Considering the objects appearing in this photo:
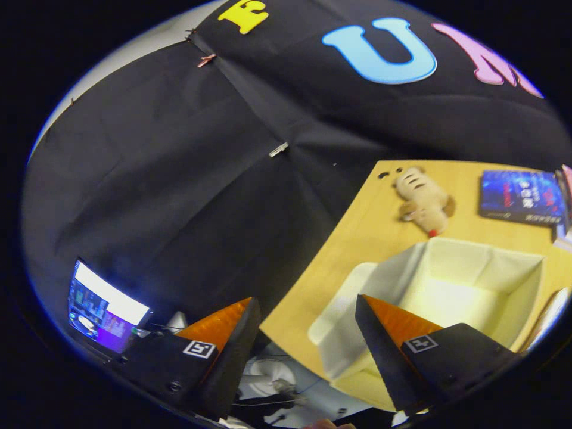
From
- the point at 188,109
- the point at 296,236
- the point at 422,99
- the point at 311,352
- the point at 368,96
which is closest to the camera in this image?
the point at 311,352

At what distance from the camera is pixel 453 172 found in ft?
1.462

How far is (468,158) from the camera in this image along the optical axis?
0.436m

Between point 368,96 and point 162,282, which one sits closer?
point 368,96

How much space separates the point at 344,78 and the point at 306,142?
41.3cm

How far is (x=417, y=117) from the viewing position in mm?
477

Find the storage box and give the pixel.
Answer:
(445, 297)

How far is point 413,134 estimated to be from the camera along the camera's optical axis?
1.806ft

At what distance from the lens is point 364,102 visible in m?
0.574

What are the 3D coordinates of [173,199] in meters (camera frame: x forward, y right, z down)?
(0.714, -0.467, -0.073)

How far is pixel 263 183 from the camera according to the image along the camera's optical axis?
90.4cm

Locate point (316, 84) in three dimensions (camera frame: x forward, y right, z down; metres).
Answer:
(0.615, 0.100, -0.605)

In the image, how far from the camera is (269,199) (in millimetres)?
922

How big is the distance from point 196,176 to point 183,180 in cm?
6.0

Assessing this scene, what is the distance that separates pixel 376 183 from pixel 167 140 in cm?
88.1

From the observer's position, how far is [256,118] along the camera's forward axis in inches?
33.39

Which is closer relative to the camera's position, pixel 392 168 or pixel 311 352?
pixel 311 352

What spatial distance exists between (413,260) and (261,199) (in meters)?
0.751
